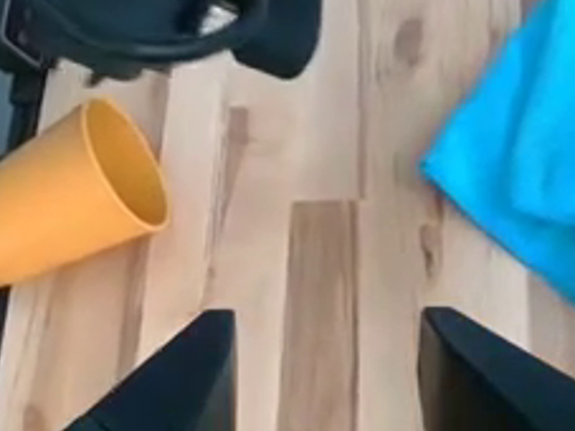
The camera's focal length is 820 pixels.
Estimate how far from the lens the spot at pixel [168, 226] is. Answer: Approximately 51.7 centimetres.
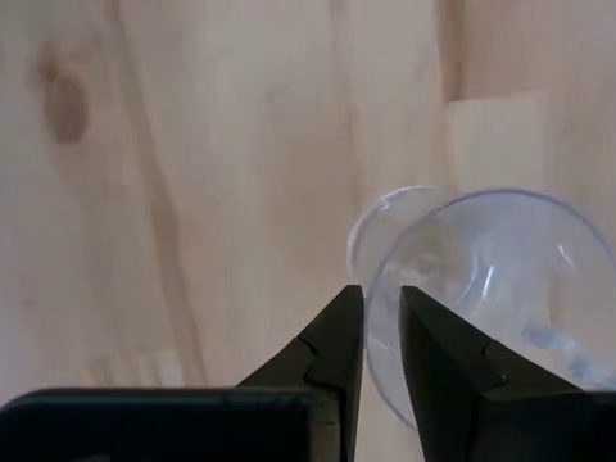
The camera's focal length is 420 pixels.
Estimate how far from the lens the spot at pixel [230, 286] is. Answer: Approximately 18.1 centimetres.
